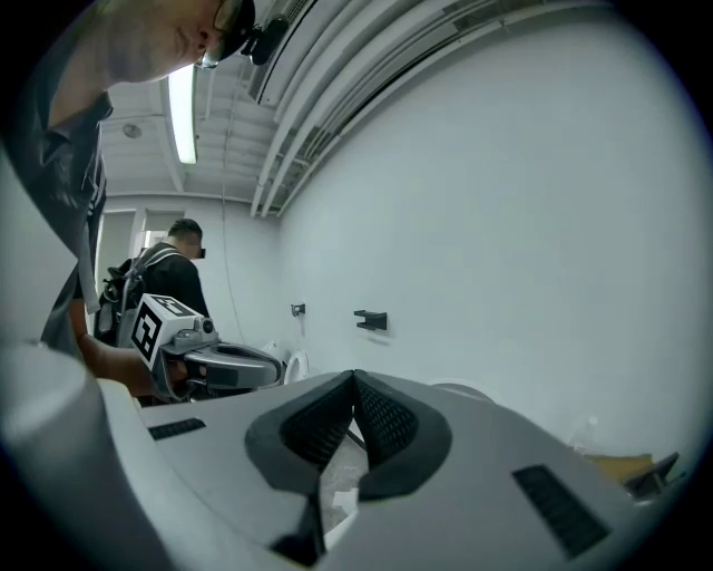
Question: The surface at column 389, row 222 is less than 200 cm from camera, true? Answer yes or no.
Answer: yes

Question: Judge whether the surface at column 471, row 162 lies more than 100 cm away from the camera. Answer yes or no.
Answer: no

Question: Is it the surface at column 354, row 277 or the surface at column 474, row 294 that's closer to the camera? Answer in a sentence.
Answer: Of the surface at column 354, row 277 and the surface at column 474, row 294, the camera is closer to the surface at column 474, row 294.

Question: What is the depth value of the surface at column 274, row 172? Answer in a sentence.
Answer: The depth of the surface at column 274, row 172 is 156 cm.

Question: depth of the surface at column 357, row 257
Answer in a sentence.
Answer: From the lens, the surface at column 357, row 257 is about 104 cm away.

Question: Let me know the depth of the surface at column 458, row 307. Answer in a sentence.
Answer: The depth of the surface at column 458, row 307 is 57 cm.

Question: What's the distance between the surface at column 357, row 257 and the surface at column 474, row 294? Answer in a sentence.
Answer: As the crow flies, the surface at column 357, row 257 to the surface at column 474, row 294 is 69 cm.

